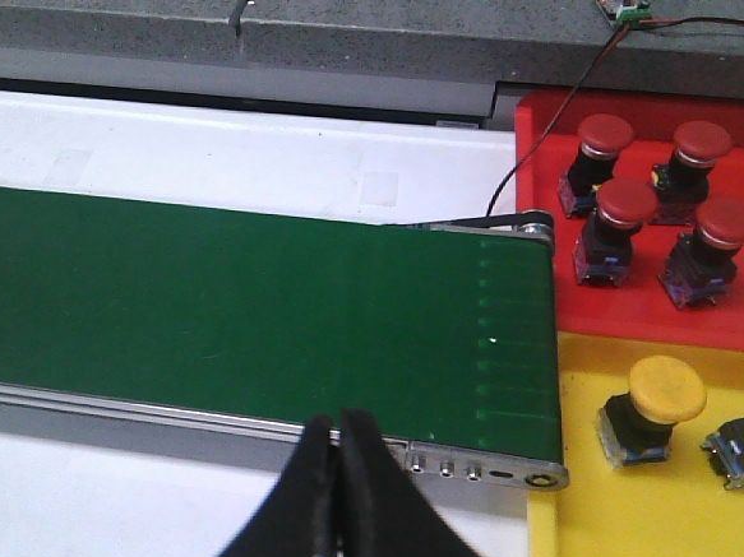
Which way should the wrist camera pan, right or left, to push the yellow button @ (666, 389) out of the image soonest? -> left
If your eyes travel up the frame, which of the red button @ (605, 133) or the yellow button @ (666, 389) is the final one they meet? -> the red button
